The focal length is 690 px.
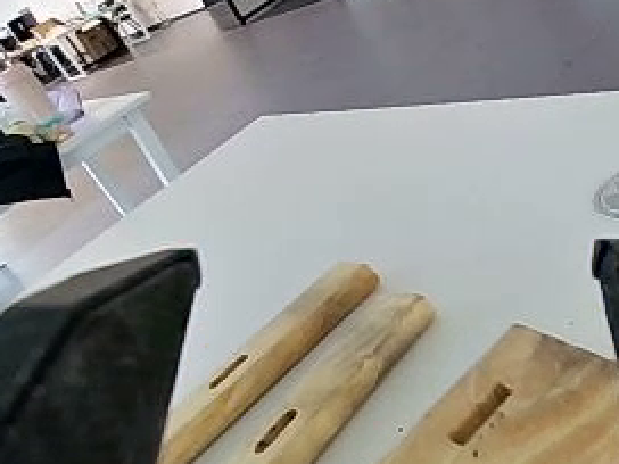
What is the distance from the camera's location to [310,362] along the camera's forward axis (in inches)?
17.35

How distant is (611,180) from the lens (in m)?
0.42

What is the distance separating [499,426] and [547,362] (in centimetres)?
3.7

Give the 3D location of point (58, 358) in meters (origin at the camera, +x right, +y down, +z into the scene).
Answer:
(-0.024, 0.012, 0.073)

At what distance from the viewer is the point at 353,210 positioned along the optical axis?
1.949 feet

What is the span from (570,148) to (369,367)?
22.6 centimetres

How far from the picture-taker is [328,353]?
16.69 inches

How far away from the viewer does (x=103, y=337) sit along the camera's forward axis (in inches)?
3.13

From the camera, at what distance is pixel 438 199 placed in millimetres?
530

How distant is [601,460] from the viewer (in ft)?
0.77

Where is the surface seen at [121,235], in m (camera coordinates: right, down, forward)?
(-0.222, 0.003, 0.881)

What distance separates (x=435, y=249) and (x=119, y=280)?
1.331ft

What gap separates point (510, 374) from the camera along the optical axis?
0.29 meters

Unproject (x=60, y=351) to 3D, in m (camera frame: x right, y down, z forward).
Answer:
(-0.024, 0.012, 0.073)

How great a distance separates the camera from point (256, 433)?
411mm

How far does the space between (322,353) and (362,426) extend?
0.254ft
